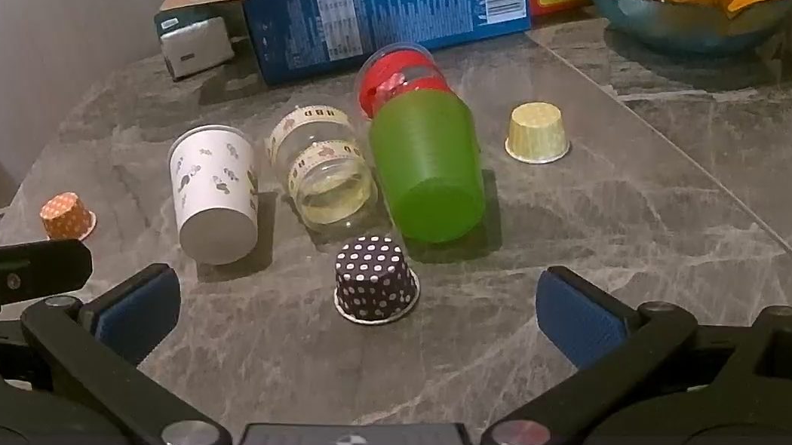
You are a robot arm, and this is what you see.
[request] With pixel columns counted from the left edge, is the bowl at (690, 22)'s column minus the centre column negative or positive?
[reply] positive
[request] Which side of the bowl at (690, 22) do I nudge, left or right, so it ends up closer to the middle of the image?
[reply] right
